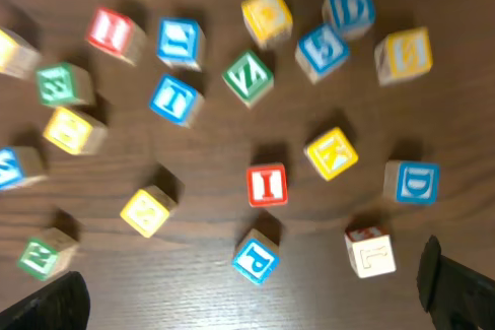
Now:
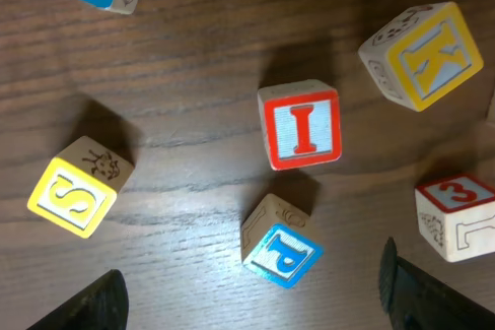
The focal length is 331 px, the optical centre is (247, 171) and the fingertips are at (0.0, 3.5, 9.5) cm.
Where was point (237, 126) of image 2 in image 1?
[236, 187]
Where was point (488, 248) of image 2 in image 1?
[383, 269]
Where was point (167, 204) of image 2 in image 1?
[194, 231]
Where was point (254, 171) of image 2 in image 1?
[244, 213]
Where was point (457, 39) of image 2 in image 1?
[343, 145]
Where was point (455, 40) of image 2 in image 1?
[342, 145]
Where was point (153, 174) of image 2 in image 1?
[188, 211]
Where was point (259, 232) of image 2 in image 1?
[242, 246]
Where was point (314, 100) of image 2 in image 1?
[272, 169]
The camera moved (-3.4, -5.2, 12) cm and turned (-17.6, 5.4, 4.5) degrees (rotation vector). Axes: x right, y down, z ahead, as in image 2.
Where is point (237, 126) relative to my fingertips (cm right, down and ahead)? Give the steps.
Match in image 1: (236, 187)
Lens distortion: small
Corrected for the turn = (236, 187) rotated by (17.6, -5.4, -4.5) degrees = (201, 85)
Parallax in y = 85 - 126 = -41 px
Pixels from centre = 85 - 171 = -86 px
Depth = (focal length * move down - pixels from centre * move ahead) / parallax = (331 * (-5.2) - (-86) * 12) / (-41) = (-1721.2 - (-1032)) / (-41) = -689.2 / (-41) = 16.8 cm
Right of the camera = (x - centre x) * depth / focal length = (237 - 247) * 16.8 / 331 = -0.5 cm
Down from the camera = (y - centre y) * depth / focal length = (126 - 171) * 16.8 / 331 = -2.3 cm
Offset = (right, down, depth) - fingertips = (-0.5, -2.3, 16.8) - (0.0, 3.5, 9.5) = (-0.5, -5.8, 7.3) cm
Would closing now pinch that exact spot? no
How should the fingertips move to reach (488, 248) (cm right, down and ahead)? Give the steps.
Match in image 1: (383, 269)
Lens distortion: small
Corrected for the turn = (383, 269) rotated by (17.6, -5.4, -4.5) degrees = (346, 154)
Parallax in x = 346 - 488 = -142 px
Pixels from centre = 346 - 247 = 99 px
Depth = (focal length * move right - pixels from centre * move ahead) / parallax = (331 * (-3.4) - 99 * 12) / (-142) = (-1125.4 - 1188) / (-142) = -2313.4 / (-142) = 16.3 cm
Right of the camera ≈ 12.1 cm
Down from the camera ≈ 3.8 cm
Offset = (right, down, depth) - fingertips = (12.1, 3.8, 16.3) - (0.0, 3.5, 9.5) = (12.1, 0.3, 6.8) cm
Would closing now pinch that exact spot? no
